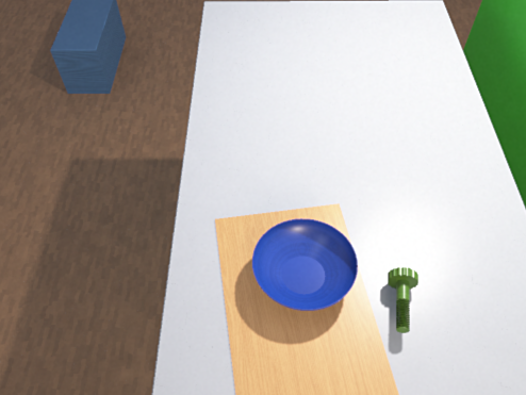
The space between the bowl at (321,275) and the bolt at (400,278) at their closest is 51 millimetres.
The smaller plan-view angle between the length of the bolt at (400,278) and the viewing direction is 10 degrees.
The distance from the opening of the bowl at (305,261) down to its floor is 42 millimetres.
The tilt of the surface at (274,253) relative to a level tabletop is 33 degrees.
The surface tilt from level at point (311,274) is 0 degrees.
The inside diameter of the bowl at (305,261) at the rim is 161 millimetres.
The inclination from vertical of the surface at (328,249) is 56 degrees.
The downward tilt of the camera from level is 51 degrees.
